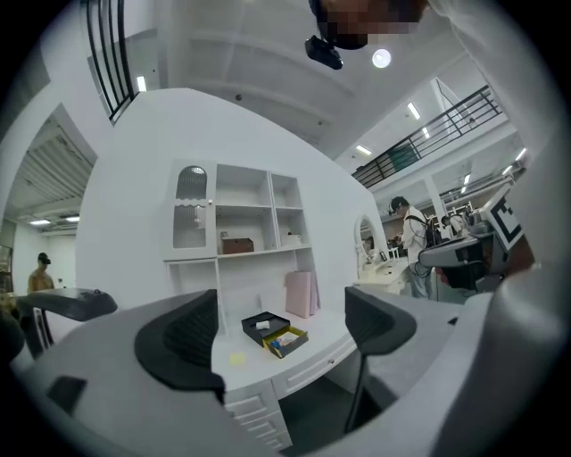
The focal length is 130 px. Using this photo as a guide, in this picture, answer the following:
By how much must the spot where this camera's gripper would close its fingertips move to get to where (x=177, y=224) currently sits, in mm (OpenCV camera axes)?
(-598, -70, 523)

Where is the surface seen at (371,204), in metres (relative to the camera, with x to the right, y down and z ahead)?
(1.563, -0.407, 2.159)

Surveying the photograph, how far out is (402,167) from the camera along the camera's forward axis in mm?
3042

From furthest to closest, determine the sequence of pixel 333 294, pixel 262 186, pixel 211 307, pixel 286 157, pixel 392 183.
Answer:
pixel 392 183 → pixel 286 157 → pixel 333 294 → pixel 262 186 → pixel 211 307

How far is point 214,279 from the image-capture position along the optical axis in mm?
869

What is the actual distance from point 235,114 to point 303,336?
2275mm

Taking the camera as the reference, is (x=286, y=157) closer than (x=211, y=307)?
No

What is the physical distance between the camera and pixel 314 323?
742 mm

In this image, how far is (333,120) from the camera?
13.288 feet

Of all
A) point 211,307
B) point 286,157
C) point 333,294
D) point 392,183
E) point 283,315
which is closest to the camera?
point 211,307

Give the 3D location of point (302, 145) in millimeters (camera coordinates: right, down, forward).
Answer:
(263, -1186, 1749)

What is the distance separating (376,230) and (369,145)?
400.9cm

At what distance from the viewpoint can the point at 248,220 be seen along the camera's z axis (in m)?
1.099

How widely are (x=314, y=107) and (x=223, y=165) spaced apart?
15.637 feet

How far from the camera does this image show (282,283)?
1110 mm

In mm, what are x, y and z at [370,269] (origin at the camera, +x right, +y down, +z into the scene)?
(1057, 513, 1451)

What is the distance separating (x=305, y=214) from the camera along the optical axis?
1109 mm

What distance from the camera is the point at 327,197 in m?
1.627

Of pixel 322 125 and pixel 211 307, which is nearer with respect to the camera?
pixel 211 307

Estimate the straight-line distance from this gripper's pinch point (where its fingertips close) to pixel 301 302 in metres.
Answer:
0.943

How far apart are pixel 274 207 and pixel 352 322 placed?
3.075ft

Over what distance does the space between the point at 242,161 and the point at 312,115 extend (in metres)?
4.469

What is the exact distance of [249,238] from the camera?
0.966m

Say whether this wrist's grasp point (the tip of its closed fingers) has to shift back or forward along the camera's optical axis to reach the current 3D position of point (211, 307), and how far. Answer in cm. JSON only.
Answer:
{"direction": "back", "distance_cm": 4.1}

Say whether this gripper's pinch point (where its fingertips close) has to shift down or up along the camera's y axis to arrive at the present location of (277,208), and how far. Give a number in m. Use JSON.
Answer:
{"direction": "up", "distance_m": 0.196}

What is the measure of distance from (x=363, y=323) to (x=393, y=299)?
0.022m
